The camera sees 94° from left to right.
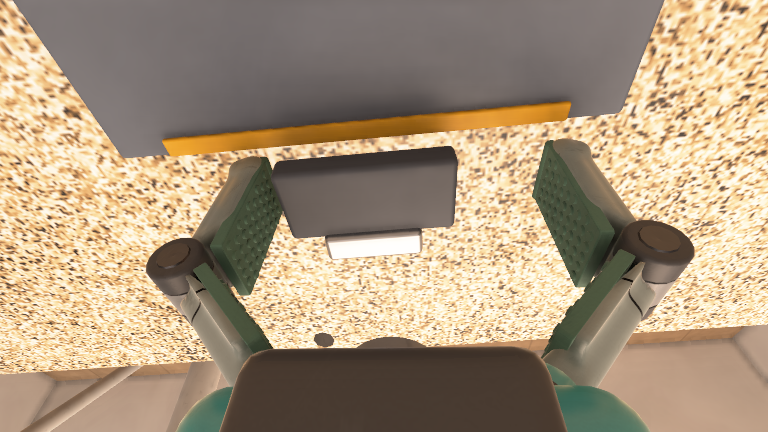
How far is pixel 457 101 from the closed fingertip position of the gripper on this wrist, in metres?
0.032

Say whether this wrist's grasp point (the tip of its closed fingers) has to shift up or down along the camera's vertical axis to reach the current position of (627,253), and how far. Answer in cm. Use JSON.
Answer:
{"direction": "down", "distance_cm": 2.4}

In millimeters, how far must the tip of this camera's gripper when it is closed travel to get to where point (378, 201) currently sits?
19

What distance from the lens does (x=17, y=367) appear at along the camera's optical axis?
0.356 meters

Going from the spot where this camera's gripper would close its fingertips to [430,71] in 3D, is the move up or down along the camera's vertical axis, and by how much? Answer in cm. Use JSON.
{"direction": "up", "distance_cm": 3.0}

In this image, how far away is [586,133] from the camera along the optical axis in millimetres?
191

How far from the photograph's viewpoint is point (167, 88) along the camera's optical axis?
115 mm

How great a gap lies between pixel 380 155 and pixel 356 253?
3.9 cm

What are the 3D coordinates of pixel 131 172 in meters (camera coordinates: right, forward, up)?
(-0.140, 0.201, 0.024)

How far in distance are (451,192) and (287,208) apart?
5.6 cm

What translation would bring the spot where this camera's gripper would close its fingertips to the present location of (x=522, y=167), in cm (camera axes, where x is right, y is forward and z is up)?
(7.1, 7.0, 1.2)

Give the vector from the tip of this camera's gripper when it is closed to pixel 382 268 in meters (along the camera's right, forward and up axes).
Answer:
(-0.009, 0.129, -0.054)

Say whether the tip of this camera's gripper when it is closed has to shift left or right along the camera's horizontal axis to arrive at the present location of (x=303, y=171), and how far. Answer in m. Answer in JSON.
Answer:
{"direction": "left", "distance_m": 0.033}

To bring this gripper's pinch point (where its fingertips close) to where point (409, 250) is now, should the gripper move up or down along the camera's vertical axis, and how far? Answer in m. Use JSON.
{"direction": "down", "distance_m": 0.028}

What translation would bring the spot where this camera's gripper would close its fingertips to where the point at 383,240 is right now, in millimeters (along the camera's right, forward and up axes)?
(-8, -4, -24)

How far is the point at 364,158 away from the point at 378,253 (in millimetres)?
38

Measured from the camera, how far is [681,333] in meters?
2.105

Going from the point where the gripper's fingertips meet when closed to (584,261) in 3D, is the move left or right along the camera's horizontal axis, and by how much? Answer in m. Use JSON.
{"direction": "right", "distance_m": 0.048}

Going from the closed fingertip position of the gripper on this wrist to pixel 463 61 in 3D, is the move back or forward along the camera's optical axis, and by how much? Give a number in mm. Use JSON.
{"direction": "back", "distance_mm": 24}

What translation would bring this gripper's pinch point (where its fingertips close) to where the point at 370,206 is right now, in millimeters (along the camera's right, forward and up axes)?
(-12, -12, -12)
